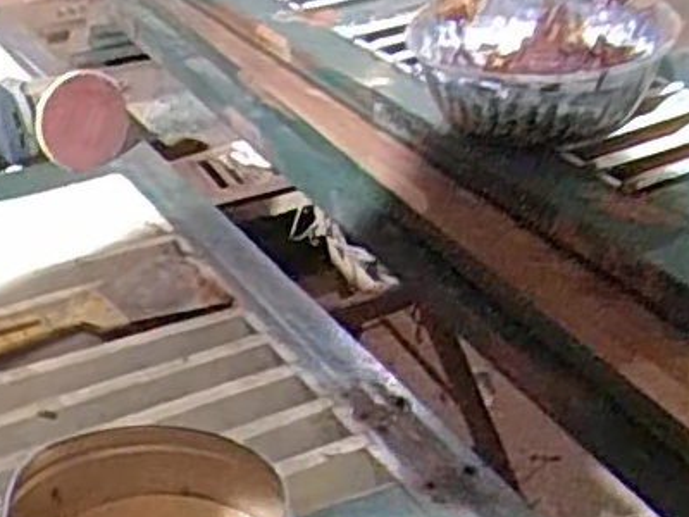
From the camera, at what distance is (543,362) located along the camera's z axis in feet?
2.497

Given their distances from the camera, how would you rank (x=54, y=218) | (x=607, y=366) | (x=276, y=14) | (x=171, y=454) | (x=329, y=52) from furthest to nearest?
(x=276, y=14) → (x=329, y=52) → (x=54, y=218) → (x=607, y=366) → (x=171, y=454)

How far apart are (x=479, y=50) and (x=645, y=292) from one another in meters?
0.350

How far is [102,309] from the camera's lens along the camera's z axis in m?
0.730

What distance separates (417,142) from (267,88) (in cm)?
25.4

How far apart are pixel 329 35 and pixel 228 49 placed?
183 mm

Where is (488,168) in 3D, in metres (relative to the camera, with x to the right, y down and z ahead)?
(0.121, -0.076, 0.882)

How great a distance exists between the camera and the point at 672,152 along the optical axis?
86.4 cm

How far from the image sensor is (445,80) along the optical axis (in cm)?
84.7

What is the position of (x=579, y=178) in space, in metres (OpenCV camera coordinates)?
(0.188, -0.064, 0.846)

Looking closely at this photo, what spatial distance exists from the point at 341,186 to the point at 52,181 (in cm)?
27.1

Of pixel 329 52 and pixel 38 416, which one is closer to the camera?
pixel 38 416

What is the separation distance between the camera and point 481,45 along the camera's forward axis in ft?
3.223

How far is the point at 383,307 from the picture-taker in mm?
1481

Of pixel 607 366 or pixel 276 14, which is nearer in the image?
pixel 607 366

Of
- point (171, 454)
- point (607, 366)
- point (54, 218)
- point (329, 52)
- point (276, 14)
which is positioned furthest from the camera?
point (276, 14)

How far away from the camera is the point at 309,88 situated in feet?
3.585

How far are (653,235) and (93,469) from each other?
17.29 inches

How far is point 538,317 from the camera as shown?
753mm

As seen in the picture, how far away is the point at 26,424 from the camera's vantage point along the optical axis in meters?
0.620

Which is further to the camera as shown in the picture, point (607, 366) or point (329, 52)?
point (329, 52)

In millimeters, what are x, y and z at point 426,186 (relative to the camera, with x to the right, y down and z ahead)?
(70, -61, 891)

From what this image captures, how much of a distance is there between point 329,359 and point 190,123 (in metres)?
0.631
